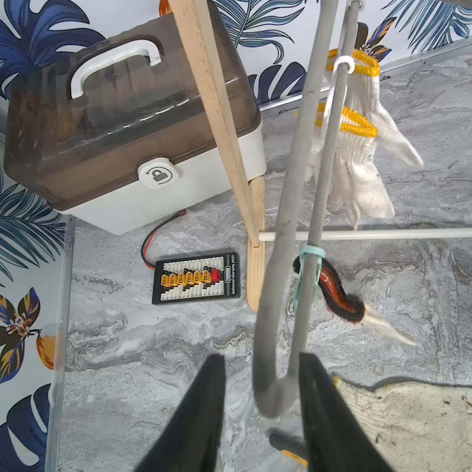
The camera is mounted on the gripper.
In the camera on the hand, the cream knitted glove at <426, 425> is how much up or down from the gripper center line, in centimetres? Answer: 28.2 cm down in the wrist view.
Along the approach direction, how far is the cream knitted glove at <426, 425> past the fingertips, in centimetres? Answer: Still 12.8 cm.
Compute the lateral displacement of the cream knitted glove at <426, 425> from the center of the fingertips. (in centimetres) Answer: Roughly 20.3 cm right for the cream knitted glove at <426, 425>.
